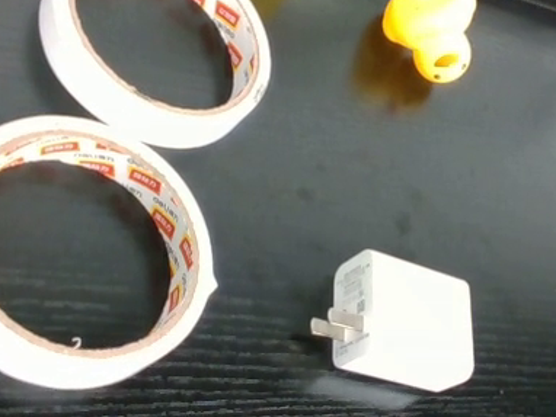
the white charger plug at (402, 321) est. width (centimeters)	6.2
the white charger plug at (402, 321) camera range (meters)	0.353
